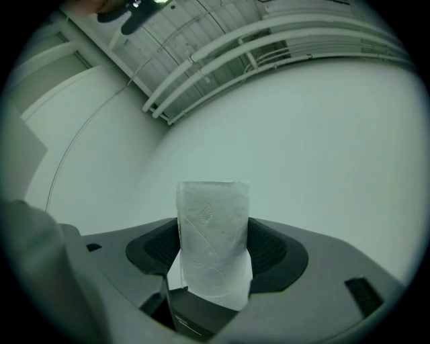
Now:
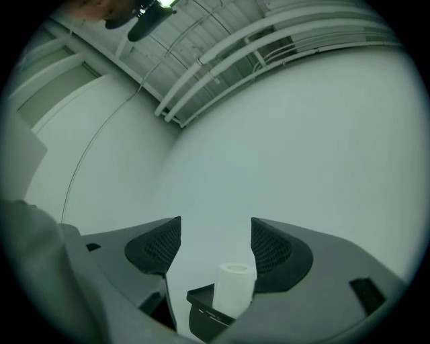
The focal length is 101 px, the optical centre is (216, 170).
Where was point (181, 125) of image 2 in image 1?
[169, 123]
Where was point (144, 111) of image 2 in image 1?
[132, 105]
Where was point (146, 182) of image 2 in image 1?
[130, 180]
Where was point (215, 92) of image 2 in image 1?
[205, 90]
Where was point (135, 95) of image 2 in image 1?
[124, 88]
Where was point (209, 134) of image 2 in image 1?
[194, 132]
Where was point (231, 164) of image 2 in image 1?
[212, 164]
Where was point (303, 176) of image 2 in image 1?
[281, 179]
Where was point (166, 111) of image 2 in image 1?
[155, 107]
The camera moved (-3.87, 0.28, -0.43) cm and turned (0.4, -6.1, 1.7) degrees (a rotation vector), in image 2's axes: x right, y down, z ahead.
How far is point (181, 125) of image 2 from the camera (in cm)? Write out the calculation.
Same point in image 1: (169, 123)
Lens distortion: too large to triangulate
Depth by eye ≈ 137.6 cm
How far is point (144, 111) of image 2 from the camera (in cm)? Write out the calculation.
Same point in image 1: (132, 105)
Lens distortion: too large to triangulate
Depth by eye ≈ 112.0 cm
